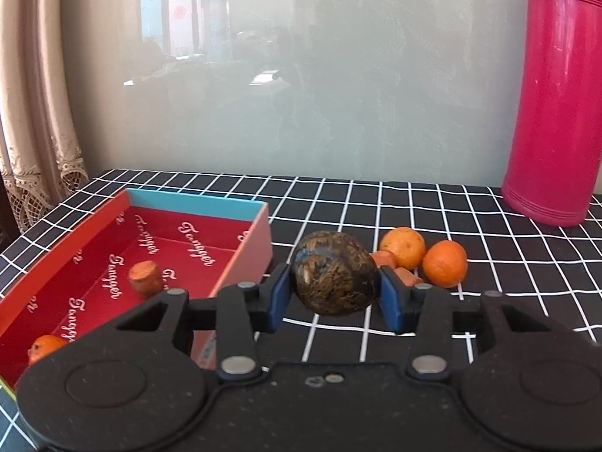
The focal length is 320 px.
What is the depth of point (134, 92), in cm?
47.0
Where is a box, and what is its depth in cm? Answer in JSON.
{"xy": [206, 244], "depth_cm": 30.2}
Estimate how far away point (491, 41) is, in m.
0.363
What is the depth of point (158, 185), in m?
0.429
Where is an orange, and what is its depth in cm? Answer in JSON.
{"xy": [404, 242], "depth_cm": 26.4}
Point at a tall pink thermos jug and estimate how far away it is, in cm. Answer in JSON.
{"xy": [568, 106], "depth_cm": 28.3}
